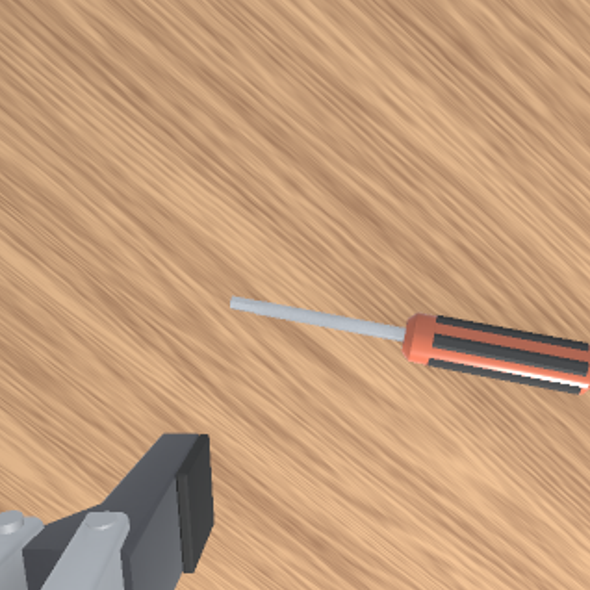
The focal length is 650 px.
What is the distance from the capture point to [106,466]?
0.294 m

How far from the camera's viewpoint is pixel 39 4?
0.237 meters

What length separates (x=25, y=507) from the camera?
31.1 cm

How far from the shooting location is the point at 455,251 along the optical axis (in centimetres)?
23.2

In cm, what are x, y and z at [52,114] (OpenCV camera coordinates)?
(-8.7, -6.5, 24.8)

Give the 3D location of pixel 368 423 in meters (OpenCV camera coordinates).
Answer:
(0.030, 0.053, 0.260)

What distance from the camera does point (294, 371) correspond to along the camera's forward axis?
10.24 inches

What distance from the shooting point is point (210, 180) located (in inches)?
9.57

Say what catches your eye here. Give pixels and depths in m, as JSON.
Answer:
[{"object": "screwdriver", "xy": [464, 346], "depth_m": 0.222}]

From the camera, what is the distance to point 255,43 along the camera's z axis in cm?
22.5

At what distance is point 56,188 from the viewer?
0.843 feet

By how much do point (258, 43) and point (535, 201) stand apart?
0.355ft
